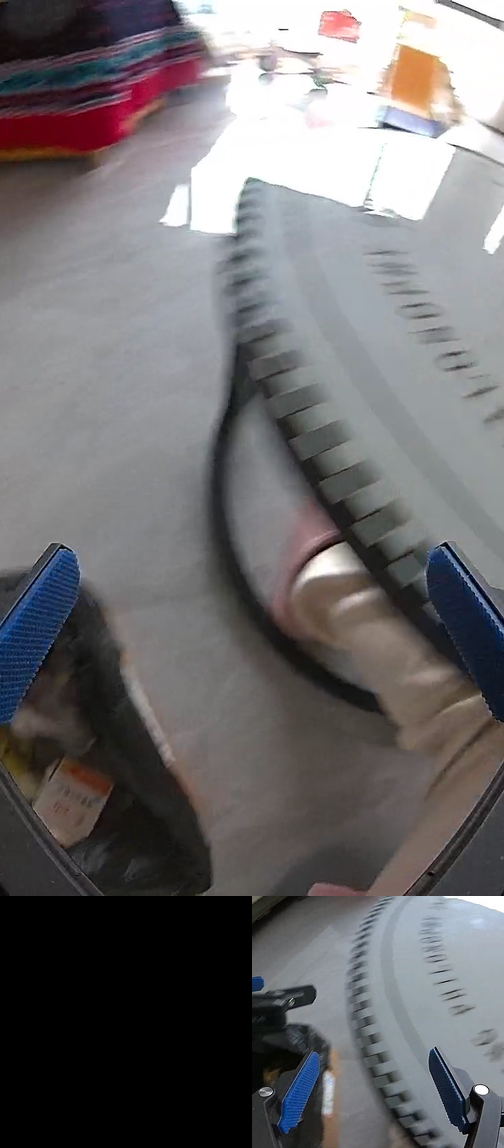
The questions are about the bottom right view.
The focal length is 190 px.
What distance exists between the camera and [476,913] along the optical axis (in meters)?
0.304

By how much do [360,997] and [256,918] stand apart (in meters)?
1.606

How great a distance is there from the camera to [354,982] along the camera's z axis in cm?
26.4

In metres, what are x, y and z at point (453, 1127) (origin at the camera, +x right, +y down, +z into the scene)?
(0.073, 0.104, 0.158)

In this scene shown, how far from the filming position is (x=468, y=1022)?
20.7cm

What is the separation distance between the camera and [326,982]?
0.856 metres

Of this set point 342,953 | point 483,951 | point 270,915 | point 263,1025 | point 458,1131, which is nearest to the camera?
point 263,1025

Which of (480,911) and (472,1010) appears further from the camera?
(480,911)

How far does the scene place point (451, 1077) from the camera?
0.087m

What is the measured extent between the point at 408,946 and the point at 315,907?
1.398 m

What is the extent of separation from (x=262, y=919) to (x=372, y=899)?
1.125 metres

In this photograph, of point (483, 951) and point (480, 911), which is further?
point (480, 911)

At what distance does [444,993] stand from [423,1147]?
0.586 feet

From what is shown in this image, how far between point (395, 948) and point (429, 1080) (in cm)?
20.1

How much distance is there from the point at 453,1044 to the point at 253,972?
126.8 cm

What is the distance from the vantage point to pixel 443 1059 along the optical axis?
0.327ft

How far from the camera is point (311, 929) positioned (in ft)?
3.700

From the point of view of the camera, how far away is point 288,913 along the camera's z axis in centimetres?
135.8

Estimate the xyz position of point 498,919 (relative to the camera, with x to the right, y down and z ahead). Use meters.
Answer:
(0.244, -0.197, 0.289)

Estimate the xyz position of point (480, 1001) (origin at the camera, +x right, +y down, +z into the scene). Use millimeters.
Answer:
(128, -22, 217)

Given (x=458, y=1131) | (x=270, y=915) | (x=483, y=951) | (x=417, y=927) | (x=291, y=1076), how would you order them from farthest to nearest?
1. (x=270, y=915)
2. (x=417, y=927)
3. (x=483, y=951)
4. (x=458, y=1131)
5. (x=291, y=1076)

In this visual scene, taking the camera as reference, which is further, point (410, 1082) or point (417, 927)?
point (417, 927)

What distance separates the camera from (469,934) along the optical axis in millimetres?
278
